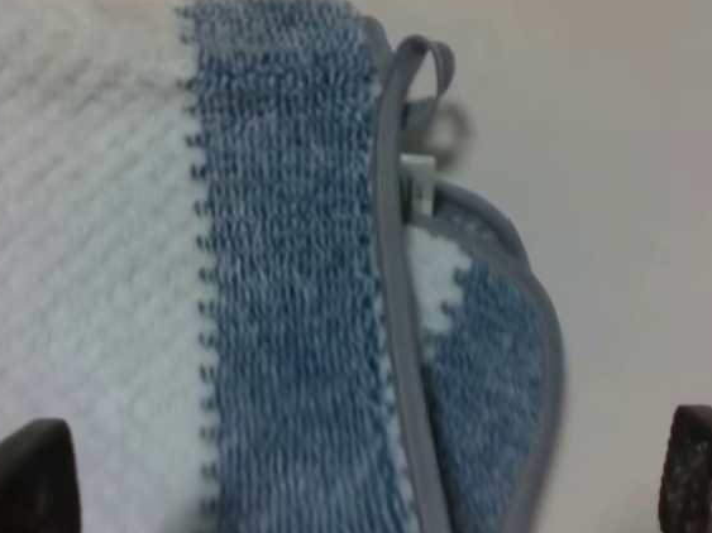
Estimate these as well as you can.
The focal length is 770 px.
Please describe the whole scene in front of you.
A fluffy, folded cloth lies on a plain pale surface, filling much of the left and middle of the view. It has white and blue areas, with smooth edging and a small loop near the top. Dark gripper tips show at the lower left and lower right corners, and the picture is somewhat blurry.
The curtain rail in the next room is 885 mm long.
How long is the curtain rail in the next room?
885 mm
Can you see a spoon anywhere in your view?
No, there is no spoon in view.
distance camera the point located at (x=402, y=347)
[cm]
18.2 centimeters
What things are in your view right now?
I can see a folded cloth with a hanging loop and a small white tag, a pale surface beneath it, and two dark gripper tips.
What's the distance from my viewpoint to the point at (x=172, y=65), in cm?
18.2 centimeters
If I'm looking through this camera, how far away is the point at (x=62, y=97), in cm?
18.0 centimeters
